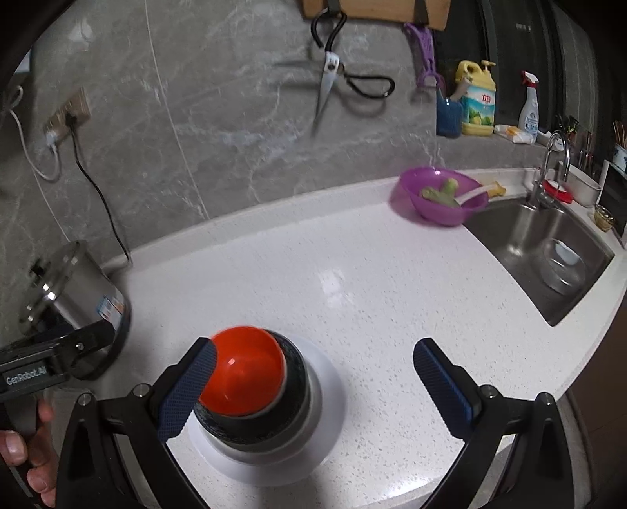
- How far is the surface at column 310, row 257 from me, looking through this camera (cm)? Roughly is fine. Reply in plain English.
- 50 cm.
- distance camera the white plate at pixel column 325, row 443
Give it in cm. Roughly is fine. Reply in plain English.
- Depth: 23 cm.
- Is the surface at column 307, row 361 further back in the scene than the purple bowl at pixel column 443, row 196?
- no
- How far away from the viewer does the surface at column 203, row 221 sit (cm)? Roughly is fine. Reply in plain English.
- Roughly 55 cm from the viewpoint.
- Give the pixel coordinates of an orange bowl.
- column 247, row 368
